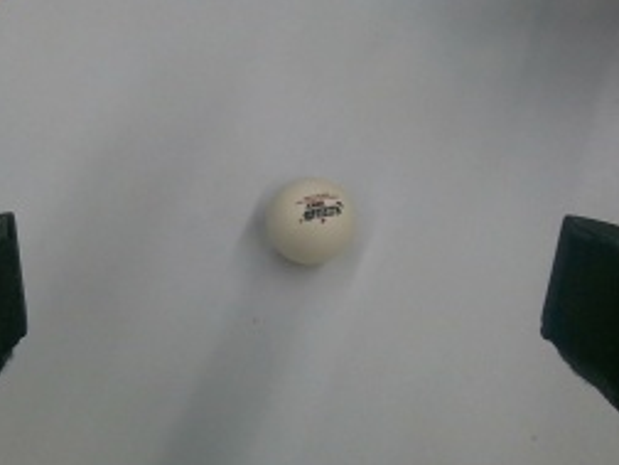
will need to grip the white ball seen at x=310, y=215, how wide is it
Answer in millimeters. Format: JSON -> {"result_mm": 39}
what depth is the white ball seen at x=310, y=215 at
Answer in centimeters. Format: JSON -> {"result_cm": 23.2}
